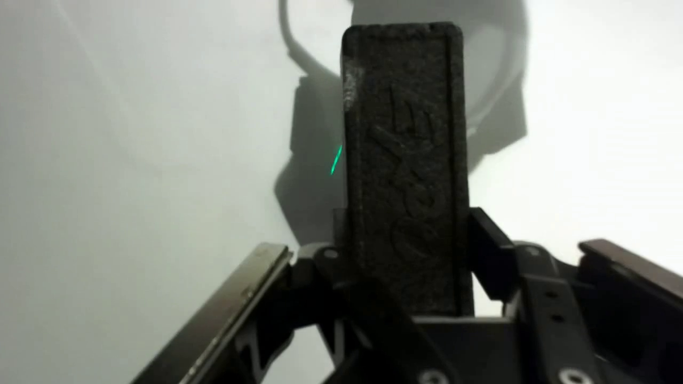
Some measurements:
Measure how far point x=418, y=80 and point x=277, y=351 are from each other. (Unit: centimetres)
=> ~11.1 centimetres.
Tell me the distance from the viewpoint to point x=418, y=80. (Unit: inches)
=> ~6.1 inches.
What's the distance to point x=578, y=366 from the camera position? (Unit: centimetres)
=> ~7.3 centimetres.
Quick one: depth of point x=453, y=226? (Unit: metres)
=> ~0.152 metres.
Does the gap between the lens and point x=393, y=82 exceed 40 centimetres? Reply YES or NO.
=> NO.
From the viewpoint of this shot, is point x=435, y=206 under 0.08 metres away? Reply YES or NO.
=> NO.
